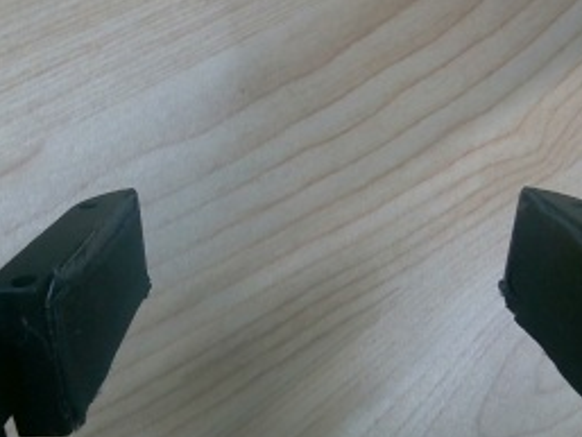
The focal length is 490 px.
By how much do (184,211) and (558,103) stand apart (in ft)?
0.404

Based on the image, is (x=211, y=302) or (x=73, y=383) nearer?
(x=73, y=383)

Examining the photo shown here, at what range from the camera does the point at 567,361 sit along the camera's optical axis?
0.085m

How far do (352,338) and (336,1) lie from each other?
105mm

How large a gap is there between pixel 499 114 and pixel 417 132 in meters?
0.028

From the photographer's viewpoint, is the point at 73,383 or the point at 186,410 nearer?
the point at 73,383

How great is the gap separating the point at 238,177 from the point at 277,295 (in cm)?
3.5

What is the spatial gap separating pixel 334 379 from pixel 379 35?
10.5cm

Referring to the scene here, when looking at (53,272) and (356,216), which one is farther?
(356,216)

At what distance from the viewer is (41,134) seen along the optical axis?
0.135 m

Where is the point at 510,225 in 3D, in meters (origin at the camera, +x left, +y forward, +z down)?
(-0.065, 0.146, 0.002)

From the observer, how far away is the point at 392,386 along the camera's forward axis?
0.425 feet

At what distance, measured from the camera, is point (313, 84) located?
0.149 meters

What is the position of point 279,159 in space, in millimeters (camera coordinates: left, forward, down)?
(3, 141, -17)

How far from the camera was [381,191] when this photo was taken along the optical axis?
143 millimetres

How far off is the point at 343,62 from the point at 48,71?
86 mm

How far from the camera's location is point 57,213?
130 mm

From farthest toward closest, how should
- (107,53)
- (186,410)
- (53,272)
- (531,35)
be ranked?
(531,35)
(107,53)
(186,410)
(53,272)

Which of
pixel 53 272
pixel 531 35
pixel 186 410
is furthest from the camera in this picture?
pixel 531 35

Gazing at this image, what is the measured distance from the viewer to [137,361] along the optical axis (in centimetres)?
12.3

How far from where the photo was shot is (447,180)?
147mm

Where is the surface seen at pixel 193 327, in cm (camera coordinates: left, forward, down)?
(2.5, 12.7, 2.8)

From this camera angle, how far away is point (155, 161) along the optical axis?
0.449 feet
